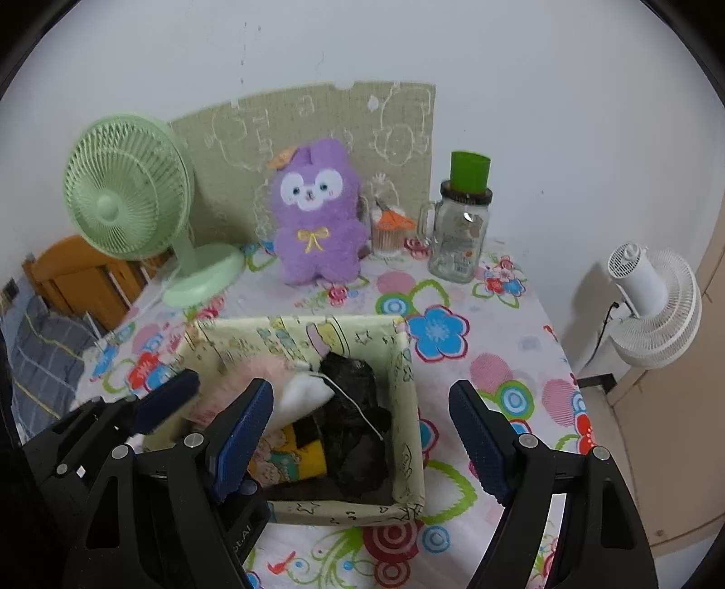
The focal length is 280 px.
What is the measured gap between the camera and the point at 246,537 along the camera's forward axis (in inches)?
2.41

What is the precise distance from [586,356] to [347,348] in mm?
643

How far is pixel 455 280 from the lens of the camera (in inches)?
15.66

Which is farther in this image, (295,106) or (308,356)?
(295,106)

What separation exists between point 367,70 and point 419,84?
83mm

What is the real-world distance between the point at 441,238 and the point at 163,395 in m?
0.36

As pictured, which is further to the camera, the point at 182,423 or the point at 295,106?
the point at 295,106

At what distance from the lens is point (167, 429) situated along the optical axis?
6.61 inches

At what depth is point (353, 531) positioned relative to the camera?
182mm

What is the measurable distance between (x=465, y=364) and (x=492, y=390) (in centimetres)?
4.5

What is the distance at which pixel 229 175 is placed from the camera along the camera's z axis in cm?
42.7

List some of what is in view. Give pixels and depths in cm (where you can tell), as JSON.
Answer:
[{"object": "flowered tablecloth", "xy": [522, 326], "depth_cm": 33.7}, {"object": "yellow cartoon packet", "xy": [289, 457], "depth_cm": 17.1}, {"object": "white fan", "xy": [652, 304]}]

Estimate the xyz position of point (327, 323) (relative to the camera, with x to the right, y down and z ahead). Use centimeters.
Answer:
(-2.7, 1.1, 22.8)

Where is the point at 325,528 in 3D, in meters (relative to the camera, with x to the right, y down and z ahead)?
(-0.030, 0.186, 0.184)

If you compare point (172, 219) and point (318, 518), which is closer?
point (318, 518)

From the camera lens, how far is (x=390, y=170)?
1.396ft

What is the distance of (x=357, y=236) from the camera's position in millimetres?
396

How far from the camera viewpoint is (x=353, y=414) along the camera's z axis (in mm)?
198
